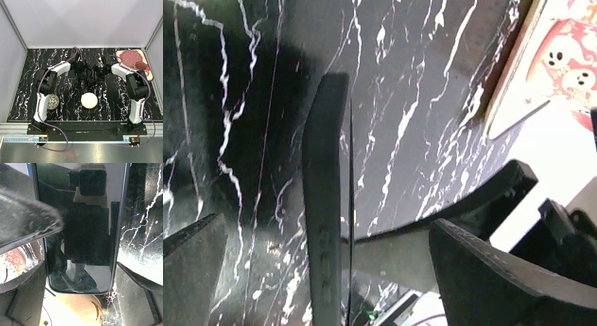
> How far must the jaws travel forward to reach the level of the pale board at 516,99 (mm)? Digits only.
268
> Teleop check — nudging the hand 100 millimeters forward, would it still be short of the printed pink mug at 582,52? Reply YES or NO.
YES
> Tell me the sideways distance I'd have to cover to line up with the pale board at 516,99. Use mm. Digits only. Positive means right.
217
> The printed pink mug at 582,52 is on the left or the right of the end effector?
right
